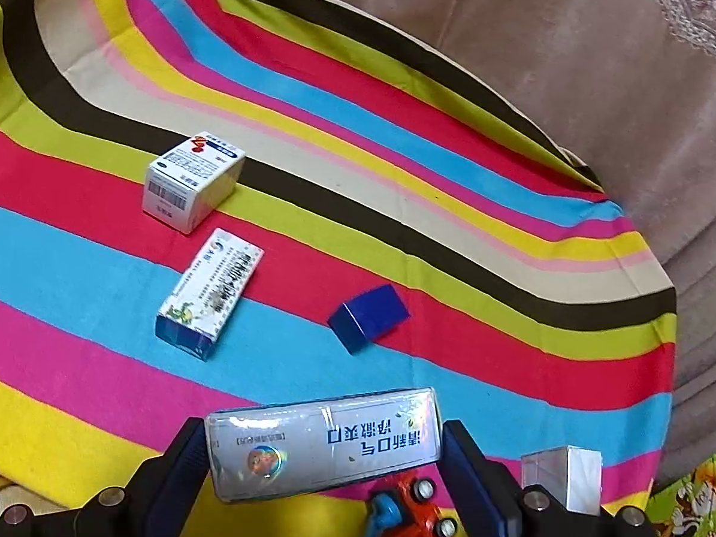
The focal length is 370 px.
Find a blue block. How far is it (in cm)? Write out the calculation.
Position in the image: (368, 316)
Opposite edges: (354, 297), (381, 337)
Size in the image = √((381 − 354)² + (337 − 297)²) = 48 px
True size ≈ 3.0 cm
Distance from the camera = focal length × true size ÷ size in the image = 370 × 3.0 ÷ 48 = 23.1 cm
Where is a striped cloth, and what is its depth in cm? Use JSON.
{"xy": [30, 293], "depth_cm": 16.2}
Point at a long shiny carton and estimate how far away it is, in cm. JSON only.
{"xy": [323, 450], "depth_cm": 9.5}
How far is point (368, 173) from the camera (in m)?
0.385
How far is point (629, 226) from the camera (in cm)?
43.3
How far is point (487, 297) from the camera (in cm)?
35.0
